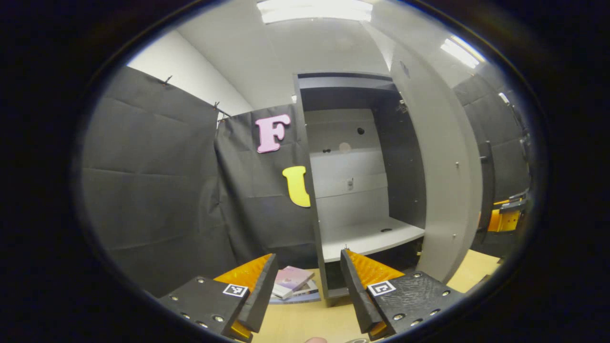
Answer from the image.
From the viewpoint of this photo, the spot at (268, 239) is 98.4 cm away.
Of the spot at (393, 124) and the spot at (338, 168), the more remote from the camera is the spot at (338, 168).
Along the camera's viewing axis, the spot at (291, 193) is 106.3 cm out.
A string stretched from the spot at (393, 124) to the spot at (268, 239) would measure 110.2 cm.
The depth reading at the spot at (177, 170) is 72.3 cm.
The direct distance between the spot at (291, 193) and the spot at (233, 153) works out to 59.2 cm.
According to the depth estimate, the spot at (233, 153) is 112.3 cm from the camera.
